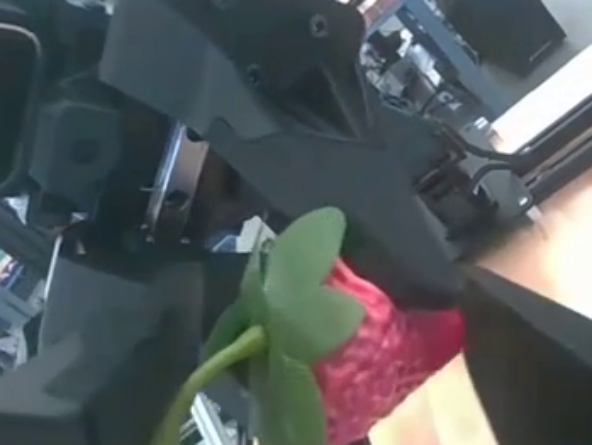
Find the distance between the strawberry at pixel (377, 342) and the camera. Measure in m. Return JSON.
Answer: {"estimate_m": 0.089}
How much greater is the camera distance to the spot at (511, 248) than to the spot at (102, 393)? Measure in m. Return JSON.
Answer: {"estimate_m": 0.486}
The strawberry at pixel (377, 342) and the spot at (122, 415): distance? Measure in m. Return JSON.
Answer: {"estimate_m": 0.042}
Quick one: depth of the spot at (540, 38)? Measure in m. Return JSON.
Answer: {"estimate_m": 2.174}
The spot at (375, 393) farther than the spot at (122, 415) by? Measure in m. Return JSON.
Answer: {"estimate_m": 0.028}
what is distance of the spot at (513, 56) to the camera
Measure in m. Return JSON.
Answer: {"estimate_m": 2.201}
